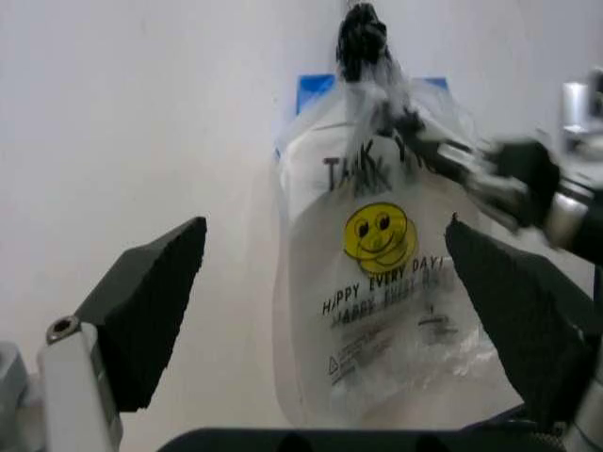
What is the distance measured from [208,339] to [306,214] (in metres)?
0.203

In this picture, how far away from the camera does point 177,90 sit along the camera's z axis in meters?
0.392

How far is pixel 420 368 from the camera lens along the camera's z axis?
0.487 meters

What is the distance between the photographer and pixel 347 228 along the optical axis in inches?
16.49

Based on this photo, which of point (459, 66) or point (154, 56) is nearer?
point (154, 56)

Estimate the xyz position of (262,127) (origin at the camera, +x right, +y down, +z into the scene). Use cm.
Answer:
(-5.3, -10.4, 42.5)

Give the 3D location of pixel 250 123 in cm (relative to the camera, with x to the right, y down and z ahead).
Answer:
(-6.9, -10.7, 42.1)

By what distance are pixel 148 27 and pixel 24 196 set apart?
213mm

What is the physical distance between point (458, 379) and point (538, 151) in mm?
404

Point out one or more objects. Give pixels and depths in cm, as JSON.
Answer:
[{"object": "bag", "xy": [377, 282], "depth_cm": 44.2}]

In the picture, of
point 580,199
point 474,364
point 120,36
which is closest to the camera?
point 580,199

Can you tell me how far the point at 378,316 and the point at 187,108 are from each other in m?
0.342

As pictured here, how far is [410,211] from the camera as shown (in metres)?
0.459

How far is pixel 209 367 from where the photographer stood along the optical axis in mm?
445

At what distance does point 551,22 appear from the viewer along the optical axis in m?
0.530

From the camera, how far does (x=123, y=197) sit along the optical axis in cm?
39.1

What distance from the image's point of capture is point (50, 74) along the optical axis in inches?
14.00

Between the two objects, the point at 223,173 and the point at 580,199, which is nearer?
the point at 580,199
